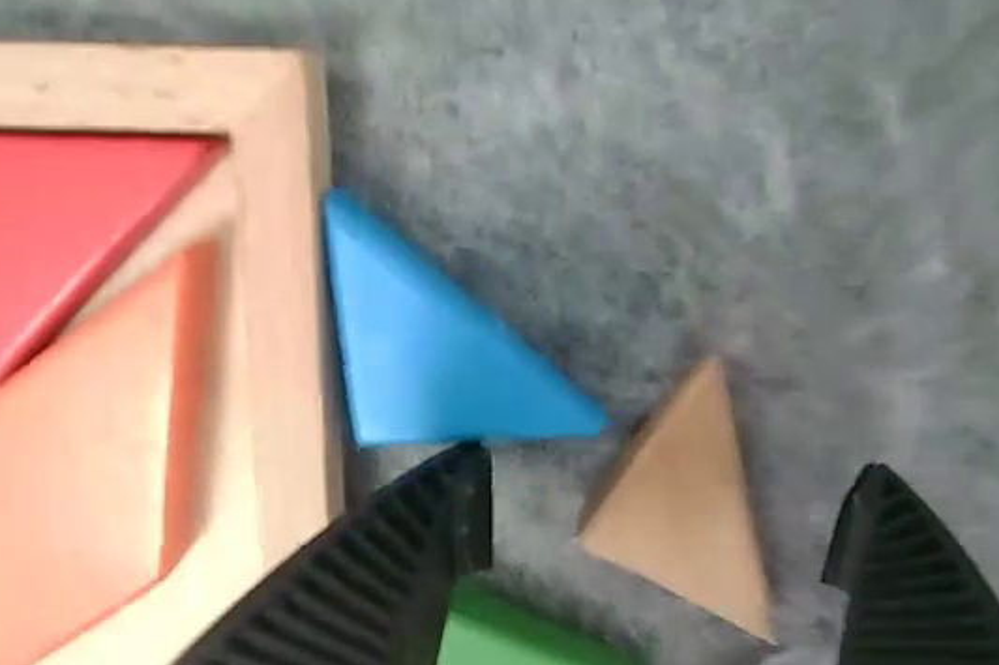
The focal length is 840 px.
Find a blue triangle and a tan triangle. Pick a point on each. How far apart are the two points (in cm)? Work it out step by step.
Blue triangle: pixel (430, 362), depth ~ 11.4 cm
Tan triangle: pixel (685, 519), depth ~ 12.1 cm
Offset in the image plane ~ 4.2 cm
Depth offset = 12.1 - 11.4 = 0.7 cm
Straight-line distance = sqrt(offset in the image plane**2 + depth offset**2) = sqrt(4.2**2 + 0.7**2) = 4.3 cm
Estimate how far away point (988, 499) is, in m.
0.13
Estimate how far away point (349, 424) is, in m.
0.13
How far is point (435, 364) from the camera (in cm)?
11.4
